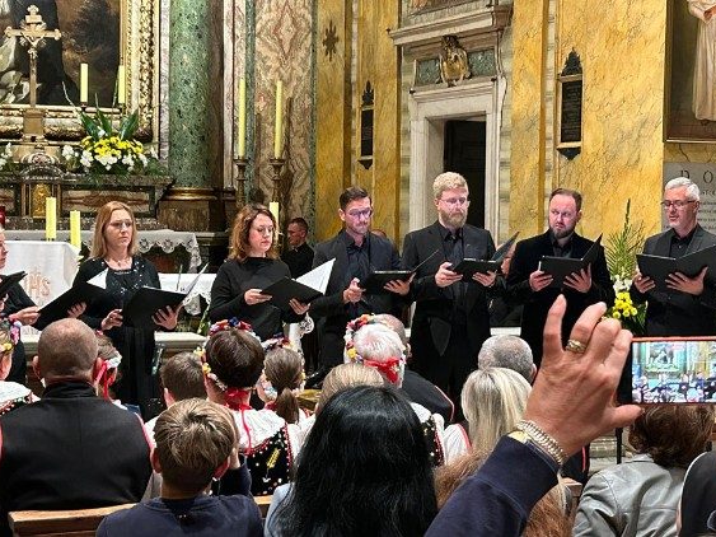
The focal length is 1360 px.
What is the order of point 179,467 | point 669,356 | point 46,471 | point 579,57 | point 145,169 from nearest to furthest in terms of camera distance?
point 669,356, point 179,467, point 46,471, point 579,57, point 145,169

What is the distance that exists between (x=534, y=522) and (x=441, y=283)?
4.67 m

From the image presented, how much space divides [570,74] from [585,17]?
487mm

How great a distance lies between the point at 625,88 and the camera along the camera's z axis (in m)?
10.8

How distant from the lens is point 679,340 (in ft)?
7.45

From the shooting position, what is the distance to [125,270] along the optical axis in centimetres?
709

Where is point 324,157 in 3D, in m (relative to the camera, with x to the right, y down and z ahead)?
(-0.36, -1.22, 14.90)

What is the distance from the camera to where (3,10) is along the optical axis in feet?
44.4

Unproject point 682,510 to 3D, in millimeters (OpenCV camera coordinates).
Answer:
(673, 503, 2838)

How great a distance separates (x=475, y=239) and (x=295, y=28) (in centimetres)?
777

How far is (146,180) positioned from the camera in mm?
13497

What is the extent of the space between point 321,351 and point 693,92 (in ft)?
13.9

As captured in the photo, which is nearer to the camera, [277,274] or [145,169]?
[277,274]

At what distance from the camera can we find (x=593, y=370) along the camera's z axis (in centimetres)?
164

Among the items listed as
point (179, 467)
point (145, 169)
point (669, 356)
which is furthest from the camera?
point (145, 169)

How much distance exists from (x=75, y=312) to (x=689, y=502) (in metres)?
4.21

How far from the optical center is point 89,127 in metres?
13.4

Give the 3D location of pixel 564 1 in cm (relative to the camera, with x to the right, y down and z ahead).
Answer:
(173, -224, 1150)

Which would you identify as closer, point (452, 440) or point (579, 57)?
point (452, 440)

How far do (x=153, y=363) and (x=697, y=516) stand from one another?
4736mm

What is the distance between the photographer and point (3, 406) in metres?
4.60

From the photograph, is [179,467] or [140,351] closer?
[179,467]

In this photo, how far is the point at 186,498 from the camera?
10.5ft
